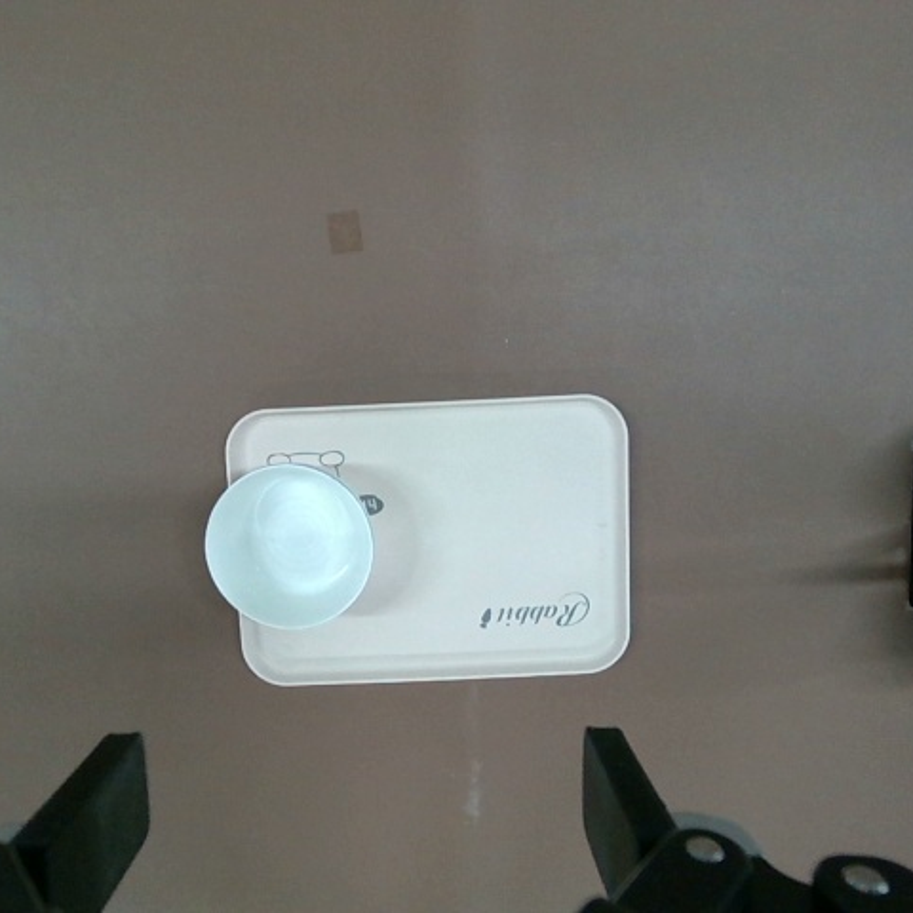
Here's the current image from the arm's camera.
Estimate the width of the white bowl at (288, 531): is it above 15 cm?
nope
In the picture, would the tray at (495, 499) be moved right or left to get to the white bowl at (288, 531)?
left
